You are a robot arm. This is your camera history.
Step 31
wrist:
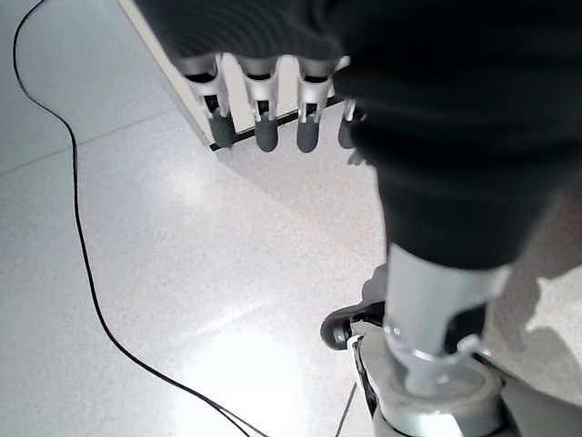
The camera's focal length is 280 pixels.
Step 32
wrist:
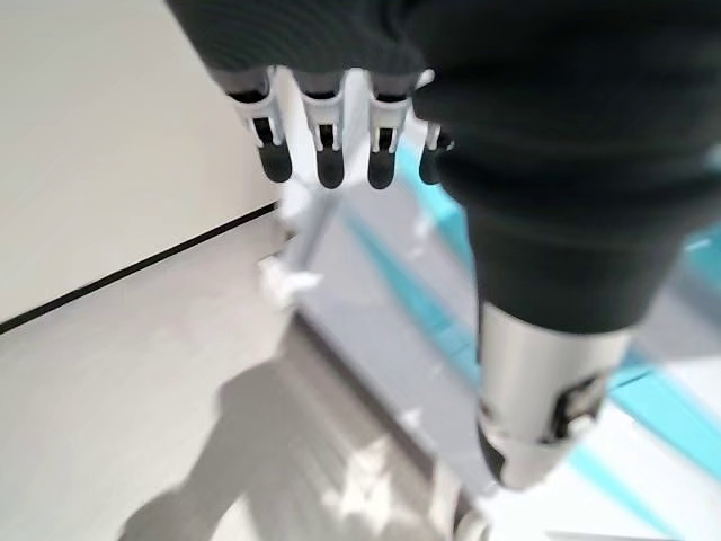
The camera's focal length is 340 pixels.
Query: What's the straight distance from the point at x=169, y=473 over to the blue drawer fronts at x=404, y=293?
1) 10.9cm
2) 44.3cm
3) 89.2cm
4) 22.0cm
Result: 2
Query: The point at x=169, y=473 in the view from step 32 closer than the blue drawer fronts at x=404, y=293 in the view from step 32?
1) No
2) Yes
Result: 1
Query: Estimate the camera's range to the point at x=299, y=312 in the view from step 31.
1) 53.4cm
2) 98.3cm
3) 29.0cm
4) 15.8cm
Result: 1
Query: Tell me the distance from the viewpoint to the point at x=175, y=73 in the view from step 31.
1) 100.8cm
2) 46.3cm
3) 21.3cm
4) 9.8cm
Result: 2
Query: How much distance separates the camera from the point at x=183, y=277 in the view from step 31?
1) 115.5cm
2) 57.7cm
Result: 2
